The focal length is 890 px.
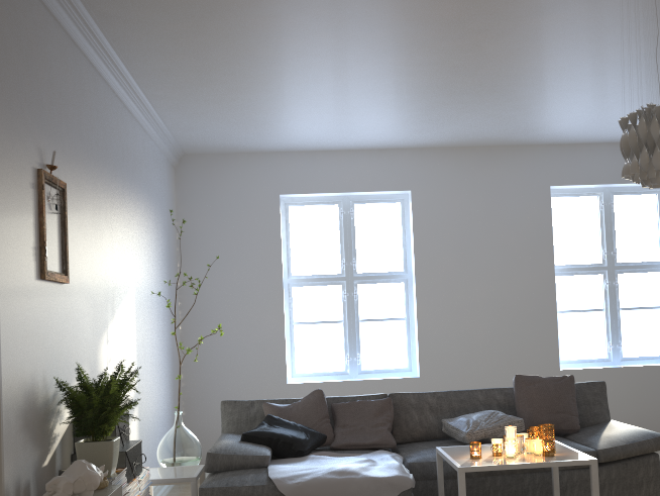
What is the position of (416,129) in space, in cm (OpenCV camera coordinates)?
(72, -98, 746)

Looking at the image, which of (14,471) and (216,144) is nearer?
(14,471)

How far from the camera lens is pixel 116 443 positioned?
3.96 meters

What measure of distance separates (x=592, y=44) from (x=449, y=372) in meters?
3.69

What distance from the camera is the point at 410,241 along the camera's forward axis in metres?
8.40

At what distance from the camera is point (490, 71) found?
18.9 ft

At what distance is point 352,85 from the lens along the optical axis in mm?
6014

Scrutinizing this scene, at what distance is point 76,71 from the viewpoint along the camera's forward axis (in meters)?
4.65

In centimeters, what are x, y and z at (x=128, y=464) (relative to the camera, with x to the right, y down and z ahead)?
(-94, 101, 422)

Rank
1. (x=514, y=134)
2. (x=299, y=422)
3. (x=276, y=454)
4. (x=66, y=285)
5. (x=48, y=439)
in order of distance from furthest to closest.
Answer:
(x=514, y=134) > (x=299, y=422) > (x=276, y=454) > (x=66, y=285) > (x=48, y=439)

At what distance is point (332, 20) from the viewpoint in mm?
4737

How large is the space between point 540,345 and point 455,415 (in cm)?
264

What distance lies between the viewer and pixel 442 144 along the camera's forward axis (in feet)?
26.7

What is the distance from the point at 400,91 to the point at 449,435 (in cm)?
237

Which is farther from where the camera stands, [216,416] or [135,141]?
[216,416]

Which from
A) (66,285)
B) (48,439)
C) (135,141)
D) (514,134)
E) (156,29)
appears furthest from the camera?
(514,134)

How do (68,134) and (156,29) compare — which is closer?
(68,134)

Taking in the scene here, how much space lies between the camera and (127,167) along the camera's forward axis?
592cm

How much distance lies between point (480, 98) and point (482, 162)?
1.85 metres

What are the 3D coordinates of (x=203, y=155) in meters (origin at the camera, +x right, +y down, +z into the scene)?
(-1.14, -0.84, 8.20)

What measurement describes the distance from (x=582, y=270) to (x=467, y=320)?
4.16 ft

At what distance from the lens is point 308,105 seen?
257 inches

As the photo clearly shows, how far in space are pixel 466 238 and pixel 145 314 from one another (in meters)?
3.21
